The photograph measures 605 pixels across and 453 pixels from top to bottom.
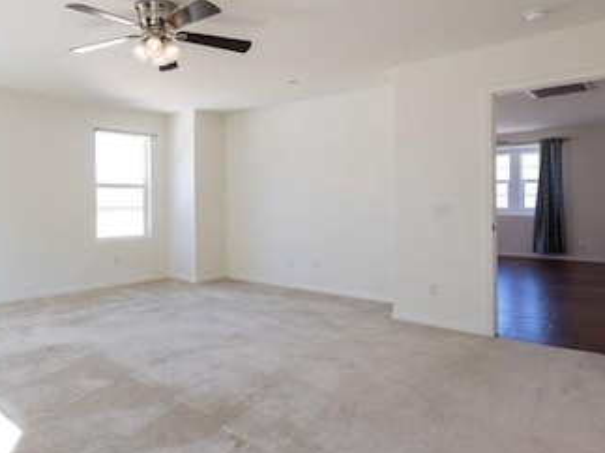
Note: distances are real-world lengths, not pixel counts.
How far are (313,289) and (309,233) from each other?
74cm

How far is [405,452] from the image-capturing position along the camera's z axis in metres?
2.34

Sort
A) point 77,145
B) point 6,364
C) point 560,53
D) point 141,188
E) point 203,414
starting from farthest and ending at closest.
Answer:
point 141,188
point 77,145
point 560,53
point 6,364
point 203,414

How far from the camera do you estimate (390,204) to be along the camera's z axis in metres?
5.56

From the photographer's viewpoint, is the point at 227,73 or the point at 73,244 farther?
the point at 73,244

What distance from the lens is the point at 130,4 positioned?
9.09 feet

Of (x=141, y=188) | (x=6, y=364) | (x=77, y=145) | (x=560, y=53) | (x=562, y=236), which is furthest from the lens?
(x=562, y=236)

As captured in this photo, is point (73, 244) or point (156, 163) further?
point (156, 163)

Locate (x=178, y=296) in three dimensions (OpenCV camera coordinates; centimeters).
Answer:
(-158, 86, 550)

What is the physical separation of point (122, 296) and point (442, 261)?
3634 millimetres

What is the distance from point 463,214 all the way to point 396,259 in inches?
30.3

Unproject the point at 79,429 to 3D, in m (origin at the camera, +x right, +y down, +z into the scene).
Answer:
(-1.19, 1.07, 2.28)

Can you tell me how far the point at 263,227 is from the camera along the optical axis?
663 centimetres

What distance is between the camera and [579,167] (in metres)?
9.81

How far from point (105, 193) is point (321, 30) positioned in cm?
398

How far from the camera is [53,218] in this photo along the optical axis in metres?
5.33

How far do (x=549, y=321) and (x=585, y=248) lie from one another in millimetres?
5603

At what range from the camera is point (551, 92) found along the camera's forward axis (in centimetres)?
607

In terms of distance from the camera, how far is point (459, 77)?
4.39 meters

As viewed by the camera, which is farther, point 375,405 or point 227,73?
point 227,73

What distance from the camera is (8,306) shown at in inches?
185

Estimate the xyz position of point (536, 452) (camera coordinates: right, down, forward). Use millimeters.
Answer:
(1049, 1048, 2456)

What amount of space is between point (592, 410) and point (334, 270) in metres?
3.34
